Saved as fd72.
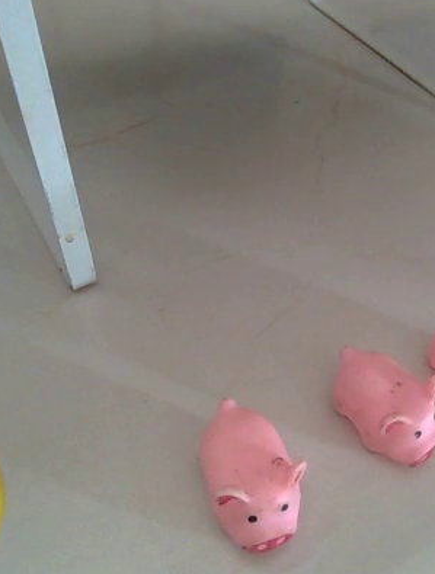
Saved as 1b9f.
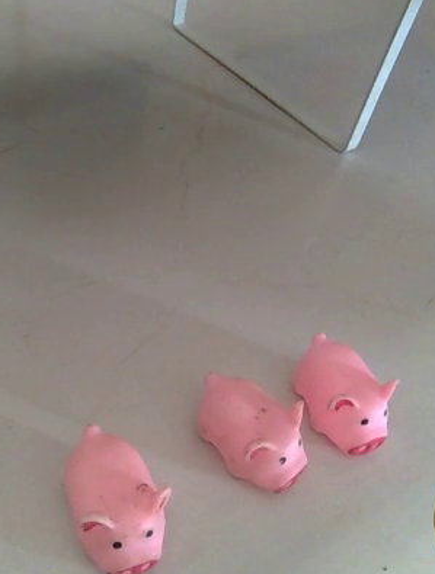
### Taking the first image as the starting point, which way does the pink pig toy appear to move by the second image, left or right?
Left.

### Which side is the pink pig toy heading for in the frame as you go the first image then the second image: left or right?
Left.

